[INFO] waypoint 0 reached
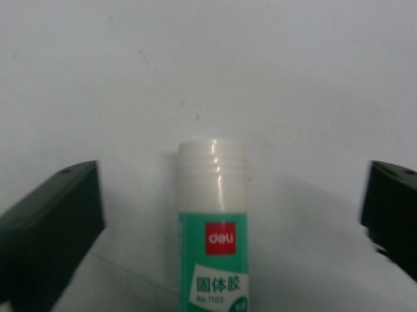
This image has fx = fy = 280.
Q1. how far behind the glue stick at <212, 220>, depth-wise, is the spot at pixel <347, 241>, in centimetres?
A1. 2.7 cm

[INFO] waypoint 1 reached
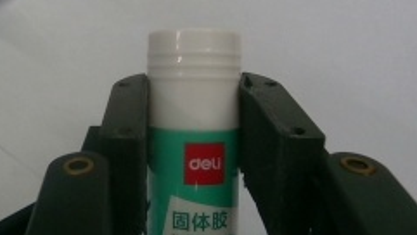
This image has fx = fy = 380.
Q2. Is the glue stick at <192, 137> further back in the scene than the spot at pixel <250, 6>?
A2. No

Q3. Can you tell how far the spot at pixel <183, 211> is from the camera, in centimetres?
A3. 8.3 cm

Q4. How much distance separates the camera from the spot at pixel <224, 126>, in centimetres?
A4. 8.9 cm

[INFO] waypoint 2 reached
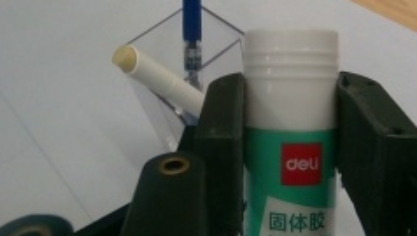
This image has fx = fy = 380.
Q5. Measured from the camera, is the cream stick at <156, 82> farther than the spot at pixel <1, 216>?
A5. No

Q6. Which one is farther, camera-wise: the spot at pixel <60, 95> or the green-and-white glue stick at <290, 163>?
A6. The spot at pixel <60, 95>

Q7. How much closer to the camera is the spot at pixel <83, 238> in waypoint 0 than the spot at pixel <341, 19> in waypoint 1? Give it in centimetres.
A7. 15.1 cm

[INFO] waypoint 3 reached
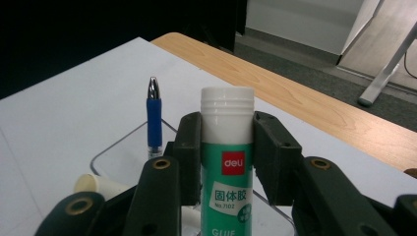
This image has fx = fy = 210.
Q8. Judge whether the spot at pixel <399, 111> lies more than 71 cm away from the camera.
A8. Yes

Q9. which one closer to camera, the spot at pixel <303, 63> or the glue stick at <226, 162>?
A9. The glue stick at <226, 162>

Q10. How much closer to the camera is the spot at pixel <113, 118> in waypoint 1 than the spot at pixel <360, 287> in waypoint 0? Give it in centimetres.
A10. 4.1 cm

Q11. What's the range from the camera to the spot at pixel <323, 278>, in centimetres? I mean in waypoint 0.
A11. 11.7 cm

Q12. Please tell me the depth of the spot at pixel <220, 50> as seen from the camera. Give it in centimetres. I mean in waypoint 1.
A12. 8.8 cm

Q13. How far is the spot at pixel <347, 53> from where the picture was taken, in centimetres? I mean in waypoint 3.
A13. 154.2 cm

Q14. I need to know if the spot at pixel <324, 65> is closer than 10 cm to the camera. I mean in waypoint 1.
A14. No

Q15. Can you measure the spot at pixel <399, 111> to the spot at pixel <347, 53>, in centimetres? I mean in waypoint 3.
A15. 59.9 cm

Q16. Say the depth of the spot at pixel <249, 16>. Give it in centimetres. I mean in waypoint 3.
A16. 172.2 cm

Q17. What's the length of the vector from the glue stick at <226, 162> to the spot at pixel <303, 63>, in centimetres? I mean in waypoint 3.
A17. 161.0 cm

